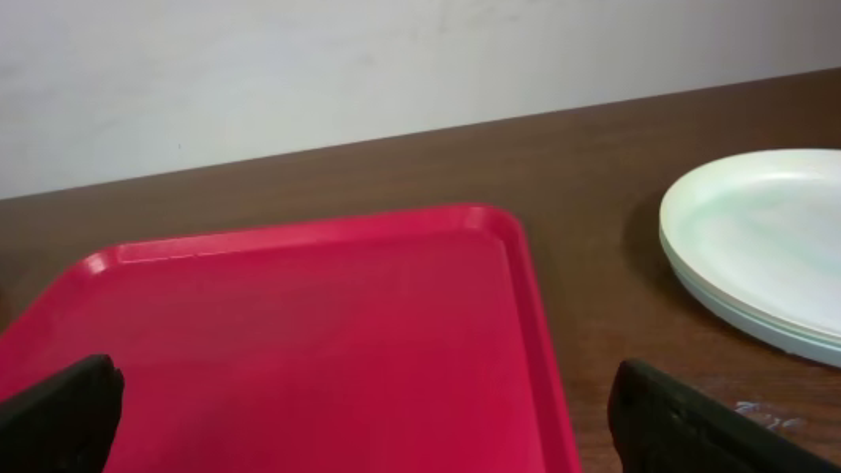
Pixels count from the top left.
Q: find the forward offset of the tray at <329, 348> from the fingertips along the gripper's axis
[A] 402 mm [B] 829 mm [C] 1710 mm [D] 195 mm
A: [D] 195 mm
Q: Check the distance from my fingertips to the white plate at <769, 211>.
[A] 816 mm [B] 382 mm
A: [B] 382 mm
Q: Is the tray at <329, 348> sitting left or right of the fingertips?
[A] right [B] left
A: [B] left
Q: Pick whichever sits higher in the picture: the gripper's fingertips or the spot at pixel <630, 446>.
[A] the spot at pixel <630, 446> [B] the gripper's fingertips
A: [B] the gripper's fingertips
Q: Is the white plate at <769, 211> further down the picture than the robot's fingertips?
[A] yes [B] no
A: [B] no
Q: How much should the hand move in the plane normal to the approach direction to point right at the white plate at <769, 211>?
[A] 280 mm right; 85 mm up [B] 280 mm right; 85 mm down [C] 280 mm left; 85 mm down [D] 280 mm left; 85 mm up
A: [B] 280 mm right; 85 mm down
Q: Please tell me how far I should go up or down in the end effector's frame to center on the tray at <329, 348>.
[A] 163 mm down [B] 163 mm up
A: [A] 163 mm down
